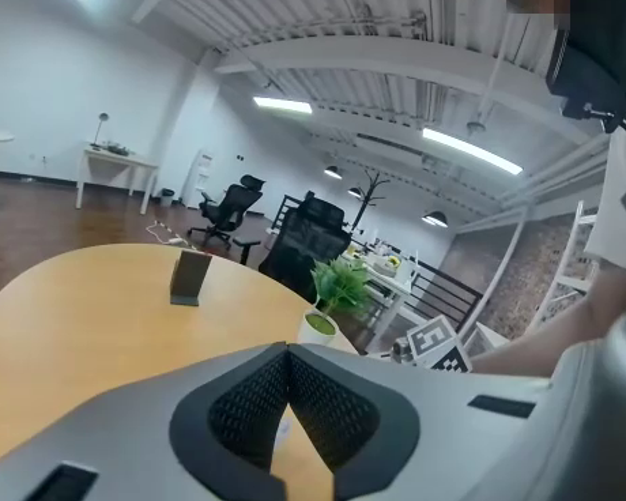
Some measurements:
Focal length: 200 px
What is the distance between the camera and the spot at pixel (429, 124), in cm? 283.8 cm
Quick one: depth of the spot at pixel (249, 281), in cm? 81.5 cm
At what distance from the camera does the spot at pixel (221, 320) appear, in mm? 531 mm
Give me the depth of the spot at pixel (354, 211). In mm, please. 5210 mm
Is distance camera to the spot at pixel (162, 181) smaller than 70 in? no
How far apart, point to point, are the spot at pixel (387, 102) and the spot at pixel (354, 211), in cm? 277.3 cm
